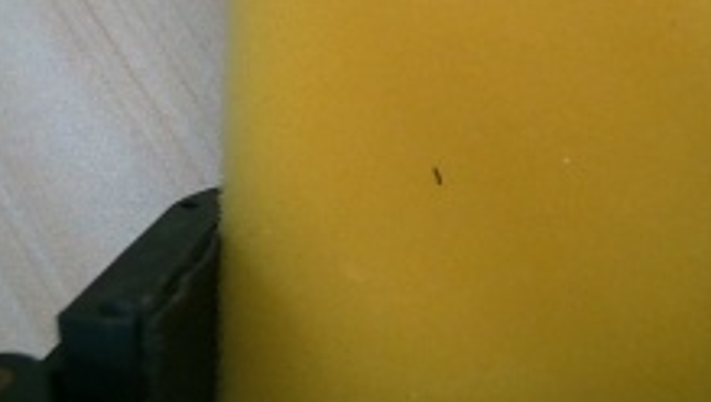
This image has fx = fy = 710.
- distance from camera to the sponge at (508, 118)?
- about 80 mm
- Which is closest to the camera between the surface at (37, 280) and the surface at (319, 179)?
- the surface at (319, 179)
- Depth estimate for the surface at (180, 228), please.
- about 86 mm
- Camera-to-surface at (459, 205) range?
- about 80 mm
